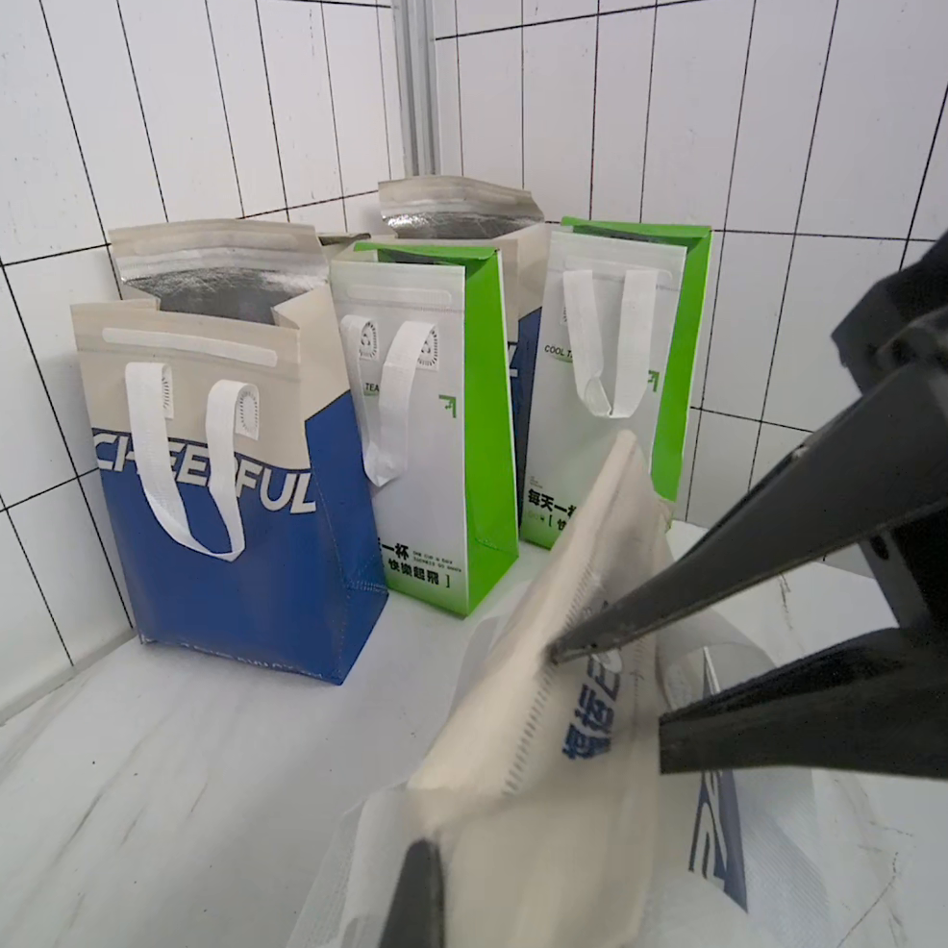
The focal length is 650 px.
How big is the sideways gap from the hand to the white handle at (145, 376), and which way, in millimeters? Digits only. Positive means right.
-188
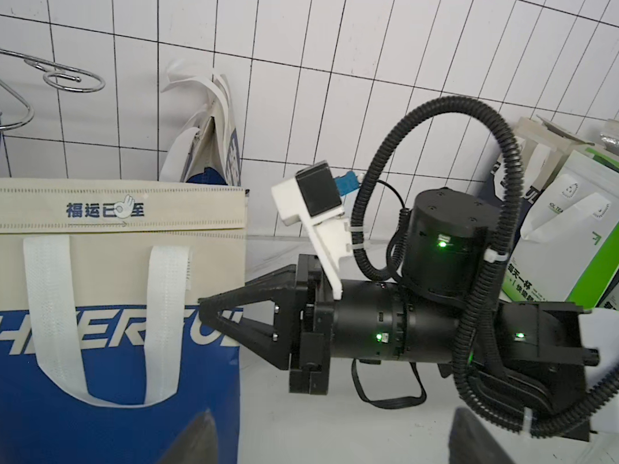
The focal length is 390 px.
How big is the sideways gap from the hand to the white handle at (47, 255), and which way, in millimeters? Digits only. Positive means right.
-189
